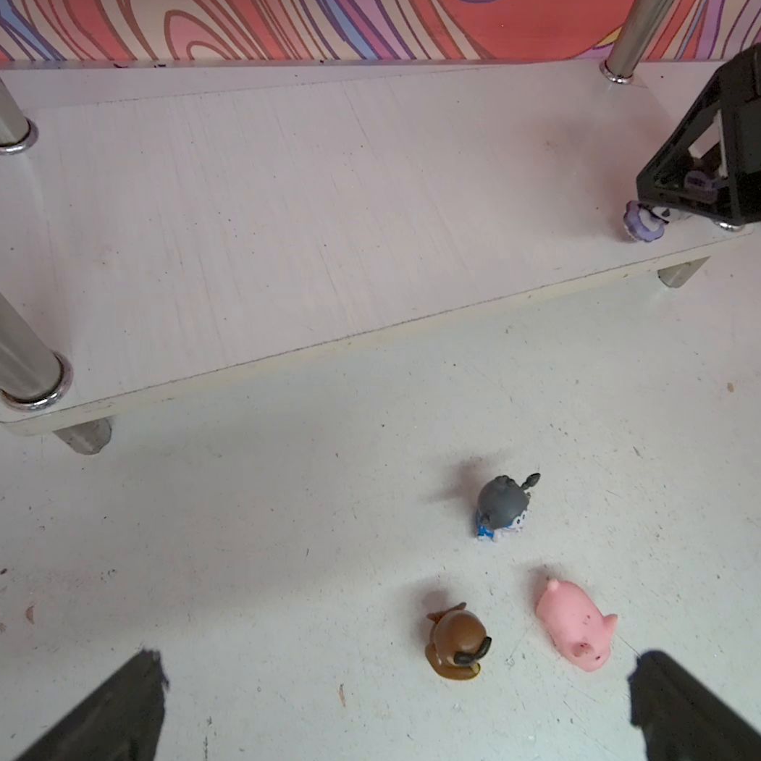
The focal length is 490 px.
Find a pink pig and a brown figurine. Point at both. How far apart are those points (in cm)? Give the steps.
Pink pig: at (579, 630), depth ≈ 26.6 cm
Brown figurine: at (459, 642), depth ≈ 23.7 cm
Offset across the image ≈ 7.0 cm
Depth offset = 26.6 − 23.7 = 2.9 cm
Distance = √(offset across the image² + depth offset²) = √(7.0² + 2.9²) = 7.6 cm
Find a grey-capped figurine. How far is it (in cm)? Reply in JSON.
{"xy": [502, 503], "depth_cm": 27.2}
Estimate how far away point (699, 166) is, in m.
0.279
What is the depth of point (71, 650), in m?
0.244
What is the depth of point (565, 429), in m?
0.346
